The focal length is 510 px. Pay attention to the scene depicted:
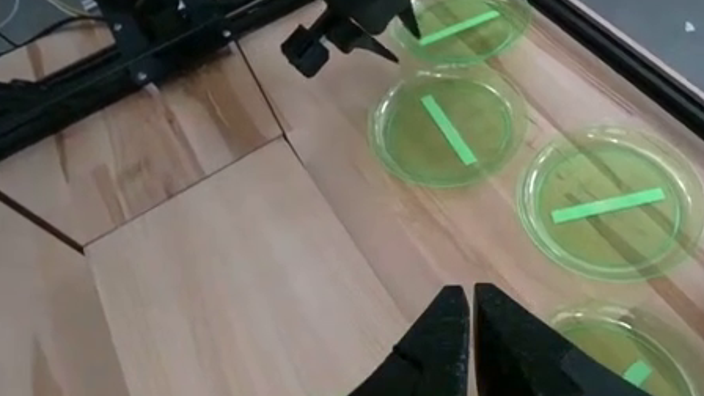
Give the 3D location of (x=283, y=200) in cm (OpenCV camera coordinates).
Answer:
(-5.7, 0.3, 45.2)

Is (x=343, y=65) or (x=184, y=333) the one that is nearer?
(x=184, y=333)

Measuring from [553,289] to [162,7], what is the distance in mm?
516

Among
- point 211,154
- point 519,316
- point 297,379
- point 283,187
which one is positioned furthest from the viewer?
point 211,154

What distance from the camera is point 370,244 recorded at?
18.07 inches

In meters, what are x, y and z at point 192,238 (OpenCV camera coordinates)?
(-0.133, 0.035, 0.453)

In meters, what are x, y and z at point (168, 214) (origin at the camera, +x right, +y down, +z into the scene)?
(-0.158, 0.015, 0.472)

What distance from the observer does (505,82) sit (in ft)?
1.716

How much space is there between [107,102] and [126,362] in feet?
1.144

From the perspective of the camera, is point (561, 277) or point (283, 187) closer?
point (561, 277)

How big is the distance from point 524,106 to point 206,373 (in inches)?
14.76

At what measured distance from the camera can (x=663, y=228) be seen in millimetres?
398

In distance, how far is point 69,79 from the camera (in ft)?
2.122

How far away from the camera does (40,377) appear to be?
1.528 ft

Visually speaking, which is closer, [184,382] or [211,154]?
[184,382]

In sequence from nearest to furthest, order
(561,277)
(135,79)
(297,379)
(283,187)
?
(297,379), (561,277), (283,187), (135,79)

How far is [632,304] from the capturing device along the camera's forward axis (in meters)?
0.374

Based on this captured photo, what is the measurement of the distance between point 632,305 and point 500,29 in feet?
1.113

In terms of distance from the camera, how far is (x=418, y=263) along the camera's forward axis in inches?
17.22

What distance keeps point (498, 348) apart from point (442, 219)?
1.262ft

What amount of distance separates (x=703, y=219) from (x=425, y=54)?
12.92 inches

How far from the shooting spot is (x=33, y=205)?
22.81 inches

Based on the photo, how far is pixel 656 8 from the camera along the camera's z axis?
1.698 m
